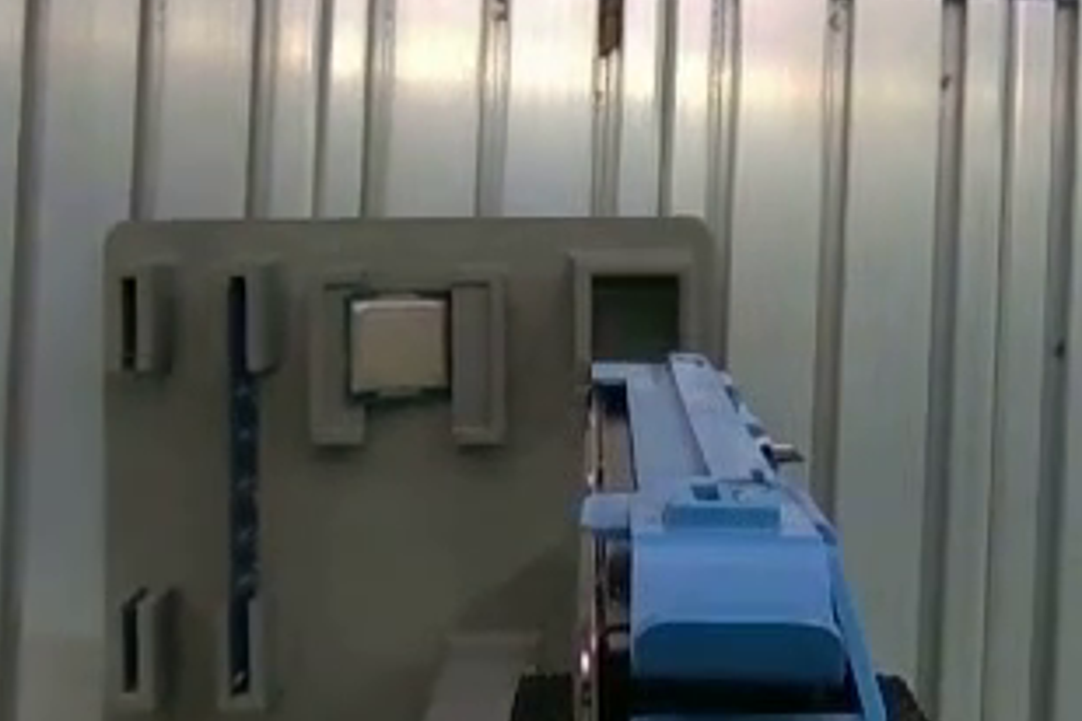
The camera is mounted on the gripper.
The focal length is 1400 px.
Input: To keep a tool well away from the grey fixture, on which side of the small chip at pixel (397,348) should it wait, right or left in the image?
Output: Right.
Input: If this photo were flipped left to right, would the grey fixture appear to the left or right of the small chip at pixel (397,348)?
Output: Right.
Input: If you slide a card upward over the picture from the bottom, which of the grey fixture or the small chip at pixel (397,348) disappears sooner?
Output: The grey fixture.
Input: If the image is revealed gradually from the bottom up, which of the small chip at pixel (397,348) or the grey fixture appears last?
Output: The small chip.
